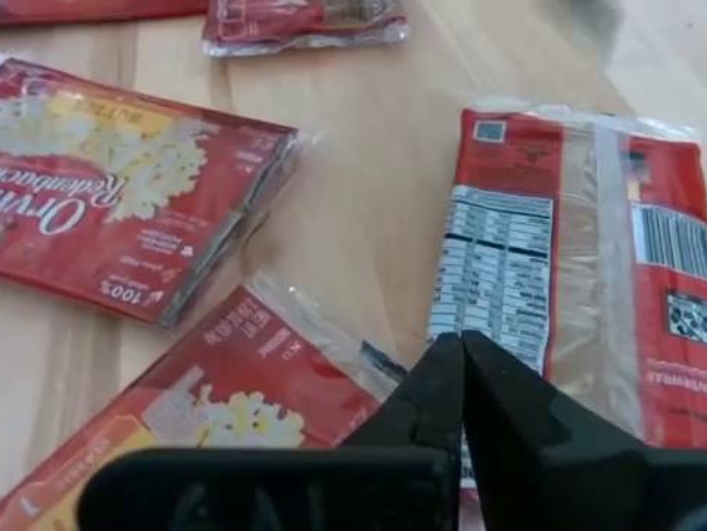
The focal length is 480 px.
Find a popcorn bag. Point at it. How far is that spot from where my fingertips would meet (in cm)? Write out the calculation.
Where the fingertips would meet: at (456, 349), depth ≈ 10.9 cm
Popcorn bag: at (252, 27), depth ≈ 24.2 cm
Forward = object depth - fingertip depth = 24.2 - 10.9 = 13.3 cm
Right of the fingertips ≈ -9.1 cm
Down from the fingertips ≈ -14.2 cm
Total distance = sqrt(forward^2 + right^2 + down^2) = sqrt(13.3^2 + (-9.1)^2 + (-14.2)^2) = 21.5 cm
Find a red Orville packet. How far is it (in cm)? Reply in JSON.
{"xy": [105, 179], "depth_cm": 18.7}
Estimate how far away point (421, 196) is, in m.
0.200
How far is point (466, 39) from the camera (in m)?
0.258
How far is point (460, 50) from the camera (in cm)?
25.2
